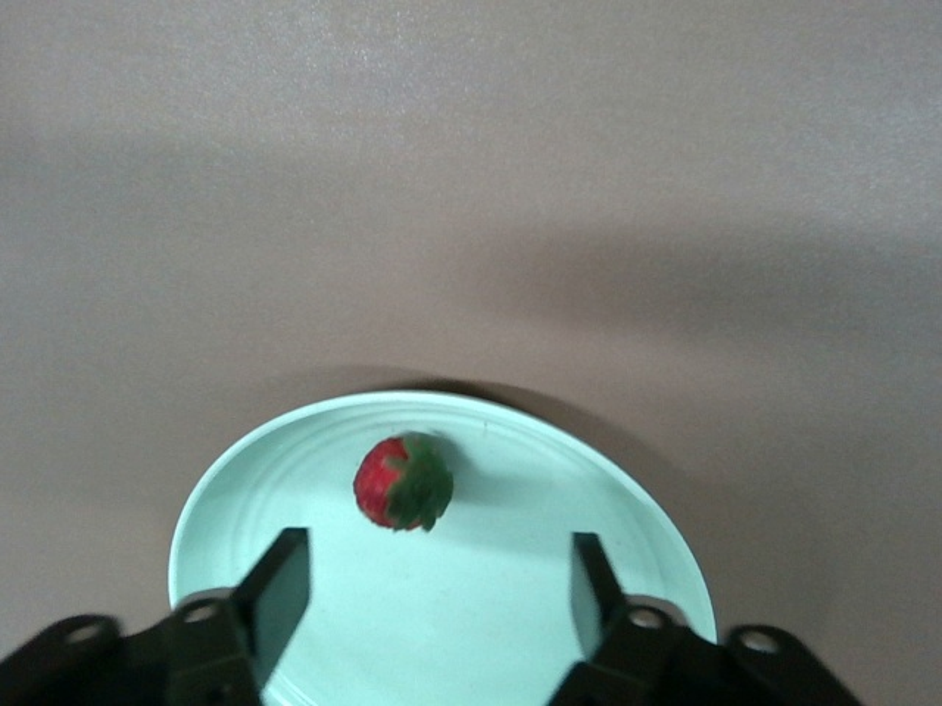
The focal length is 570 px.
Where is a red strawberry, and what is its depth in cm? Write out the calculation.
Location: (404, 484)
Edge pixels: (355, 478), (452, 483)
Apparent size = sqrt((452 - 355)^2 + (483 - 478)^2) = 97 px
True size: about 3.3 cm
Distance = focal length * true size / apparent size = 570 * 3.3 / 97 = 19.4 cm
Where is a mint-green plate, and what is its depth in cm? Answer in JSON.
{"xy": [449, 614], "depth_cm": 22.5}
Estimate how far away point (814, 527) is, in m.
0.198
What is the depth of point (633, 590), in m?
0.204
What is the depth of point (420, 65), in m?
0.168
